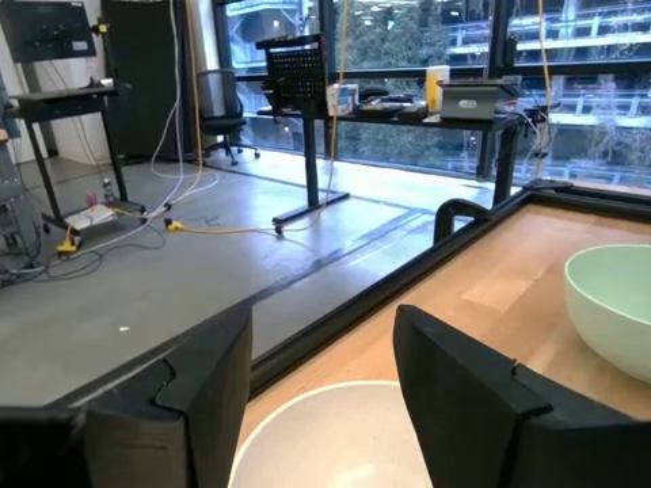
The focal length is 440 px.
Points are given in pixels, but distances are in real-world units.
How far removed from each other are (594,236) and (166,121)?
4568mm

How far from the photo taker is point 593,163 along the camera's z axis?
3.194 meters

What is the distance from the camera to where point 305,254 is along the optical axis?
2.718 meters

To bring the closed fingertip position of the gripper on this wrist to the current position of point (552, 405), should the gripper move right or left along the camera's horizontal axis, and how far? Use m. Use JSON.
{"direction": "right", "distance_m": 0.031}

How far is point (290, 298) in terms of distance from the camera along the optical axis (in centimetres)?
224.5

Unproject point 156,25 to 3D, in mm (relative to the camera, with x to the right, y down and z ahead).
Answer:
(-1680, -2178, 4224)

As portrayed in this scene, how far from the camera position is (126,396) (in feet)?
0.191

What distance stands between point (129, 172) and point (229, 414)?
5.185 metres

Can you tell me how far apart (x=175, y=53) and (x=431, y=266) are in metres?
4.535

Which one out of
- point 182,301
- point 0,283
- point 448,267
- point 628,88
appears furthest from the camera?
point 628,88

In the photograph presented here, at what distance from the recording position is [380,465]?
271 millimetres

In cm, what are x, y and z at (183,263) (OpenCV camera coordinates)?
(-88.8, 12.3, 267.4)

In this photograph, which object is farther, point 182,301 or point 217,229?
point 217,229

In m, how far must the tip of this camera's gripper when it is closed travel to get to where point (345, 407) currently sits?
0.178

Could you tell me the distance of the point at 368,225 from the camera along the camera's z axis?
308.3 cm

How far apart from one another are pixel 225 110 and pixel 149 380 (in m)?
5.119

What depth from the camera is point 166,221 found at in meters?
3.318

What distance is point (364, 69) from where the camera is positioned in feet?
12.898

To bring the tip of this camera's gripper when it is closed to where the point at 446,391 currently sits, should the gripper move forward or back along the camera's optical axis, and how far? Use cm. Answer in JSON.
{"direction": "back", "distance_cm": 3.0}

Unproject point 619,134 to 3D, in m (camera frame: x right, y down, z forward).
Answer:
(1.922, -0.718, 3.058)

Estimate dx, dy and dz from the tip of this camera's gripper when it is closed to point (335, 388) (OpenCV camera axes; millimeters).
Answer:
(6, 68, 158)

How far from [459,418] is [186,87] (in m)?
4.941

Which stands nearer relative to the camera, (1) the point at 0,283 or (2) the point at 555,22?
(1) the point at 0,283

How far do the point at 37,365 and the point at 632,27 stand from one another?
3774 millimetres

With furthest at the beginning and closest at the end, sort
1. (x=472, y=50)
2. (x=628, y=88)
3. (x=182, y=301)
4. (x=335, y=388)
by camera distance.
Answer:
(x=472, y=50) > (x=628, y=88) > (x=182, y=301) > (x=335, y=388)

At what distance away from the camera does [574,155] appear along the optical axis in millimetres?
3239

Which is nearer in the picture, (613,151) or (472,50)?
(613,151)
